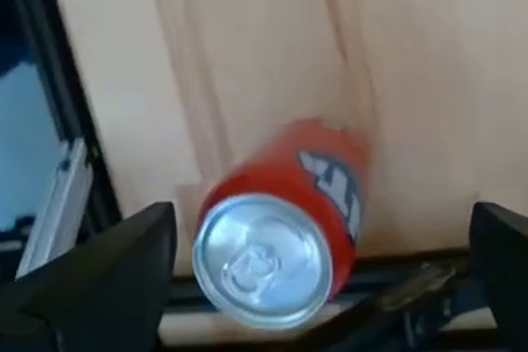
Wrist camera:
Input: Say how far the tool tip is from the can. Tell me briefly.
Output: Roughly 6.1 cm.
